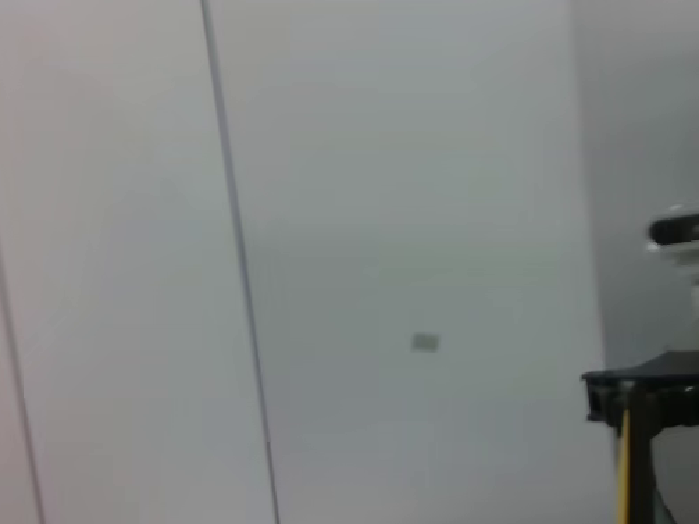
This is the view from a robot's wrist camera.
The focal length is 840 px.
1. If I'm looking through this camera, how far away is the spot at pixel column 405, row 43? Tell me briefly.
Approximately 891 millimeters.
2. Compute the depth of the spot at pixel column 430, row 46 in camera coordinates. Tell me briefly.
Roughly 889 millimeters.
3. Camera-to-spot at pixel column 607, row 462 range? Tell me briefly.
The depth is 906 millimeters.
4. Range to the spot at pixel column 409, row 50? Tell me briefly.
891 millimeters or so.
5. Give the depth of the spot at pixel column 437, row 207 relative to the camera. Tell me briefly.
It's roughly 902 millimeters from the lens.
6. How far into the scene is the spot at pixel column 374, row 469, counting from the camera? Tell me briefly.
Depth: 932 millimeters.
